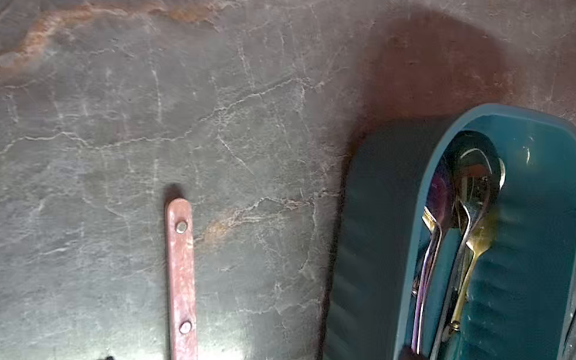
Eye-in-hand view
the surface at (x=541, y=91) distance to camera ... 34.7cm
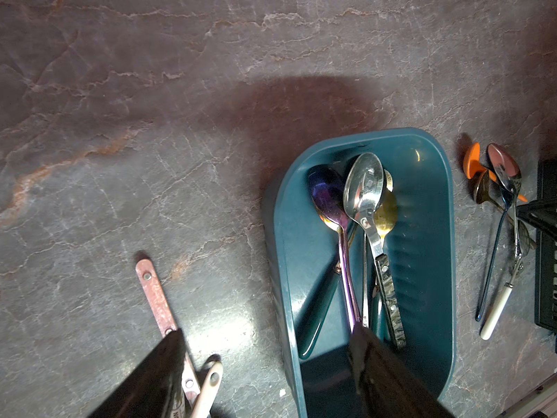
the surface at (x=240, y=17) distance to camera ... 18.9cm
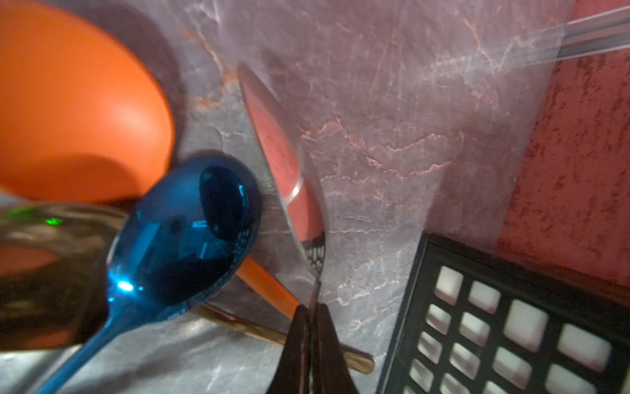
the surface at (x=354, y=352) distance to camera ... 15.4cm
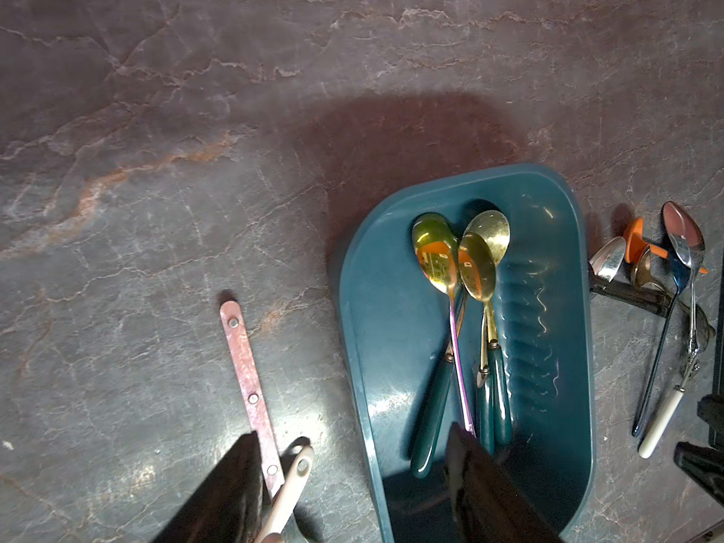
the surface at (x=318, y=501) distance to camera ... 23.3cm
